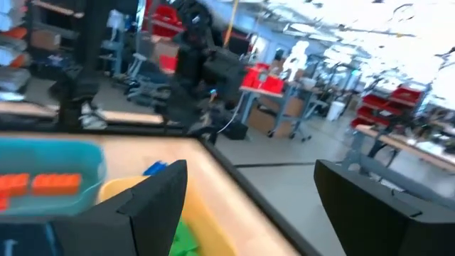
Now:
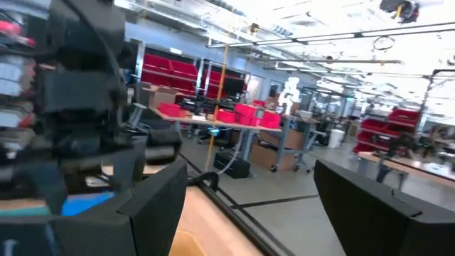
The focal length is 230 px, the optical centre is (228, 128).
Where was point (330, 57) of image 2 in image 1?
[342, 25]
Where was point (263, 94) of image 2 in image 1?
[268, 57]
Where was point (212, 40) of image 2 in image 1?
out of view
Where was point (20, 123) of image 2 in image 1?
[13, 62]
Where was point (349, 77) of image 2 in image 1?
[359, 49]
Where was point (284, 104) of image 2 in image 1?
[289, 69]
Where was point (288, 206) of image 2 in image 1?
[281, 171]
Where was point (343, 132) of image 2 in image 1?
[343, 105]
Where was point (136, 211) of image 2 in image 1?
on the gripper
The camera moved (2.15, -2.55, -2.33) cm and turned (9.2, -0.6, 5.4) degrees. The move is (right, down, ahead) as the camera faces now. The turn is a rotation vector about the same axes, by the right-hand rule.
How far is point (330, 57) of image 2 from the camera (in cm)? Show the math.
Same point in image 1: (342, 25)
Lens distortion: small
Without the rotation = (342, 25) rotated by (-9.2, 0.6, -5.4) degrees = (330, 57)
Parallax in x = 330 - 330 = 0 px, too small to triangulate
Estimated depth ≈ 497.2 cm
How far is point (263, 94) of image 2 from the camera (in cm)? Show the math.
Same point in image 1: (268, 57)
Lens distortion: small
Without the rotation = (268, 57) rotated by (-9.2, 0.6, -5.4) degrees = (264, 92)
Parallax in y = 92 - 94 = -2 px, too small to triangulate
Estimated depth ≈ 528.3 cm
